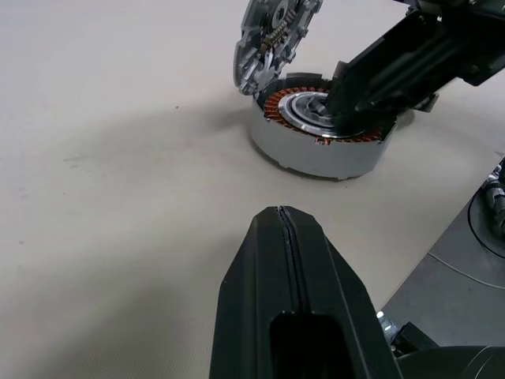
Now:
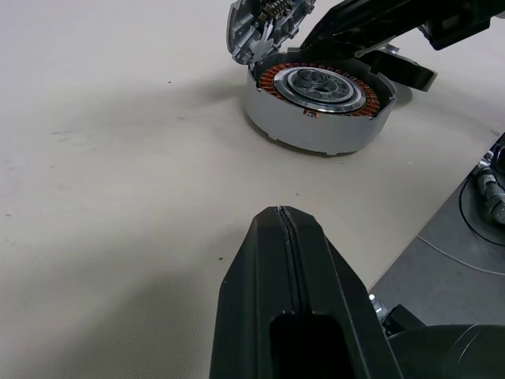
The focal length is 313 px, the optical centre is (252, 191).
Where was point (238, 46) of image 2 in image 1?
[244, 80]
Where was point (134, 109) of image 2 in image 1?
[143, 137]
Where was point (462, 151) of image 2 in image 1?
[467, 172]
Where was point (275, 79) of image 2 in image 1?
[279, 106]
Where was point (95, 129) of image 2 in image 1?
[106, 158]
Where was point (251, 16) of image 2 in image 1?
[254, 49]
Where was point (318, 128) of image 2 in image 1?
[323, 154]
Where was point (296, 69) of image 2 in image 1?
[298, 95]
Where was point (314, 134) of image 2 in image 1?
[319, 160]
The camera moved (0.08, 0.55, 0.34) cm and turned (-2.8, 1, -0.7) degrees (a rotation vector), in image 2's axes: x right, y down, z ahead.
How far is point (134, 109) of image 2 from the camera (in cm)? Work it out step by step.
Same point in image 1: (143, 137)
Lens distortion: small
Corrected for the turn = (143, 137) rotated by (2.8, -1, 0.7) degrees = (136, 119)
Shift in y = 119 - 109 = 10 px
Pixels from centre = 119 - 191 = -72 px
Depth = (focal length × move down - pixels from centre × move ahead) / shift = (313 × 0.55 - (-72) × 0.34) / 10 = (172.15 - (-24.48)) / 10 = 196.63 / 10 = 19.7 cm
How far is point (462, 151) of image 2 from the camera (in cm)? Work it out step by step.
Same point in image 1: (467, 172)
Lens distortion: small
Corrected for the turn = (467, 172) rotated by (2.8, -1, 0.7) degrees = (460, 159)
Shift in y = 159 - 151 = 8 px, too small to triangulate
Depth by eye ≈ 21.3 cm
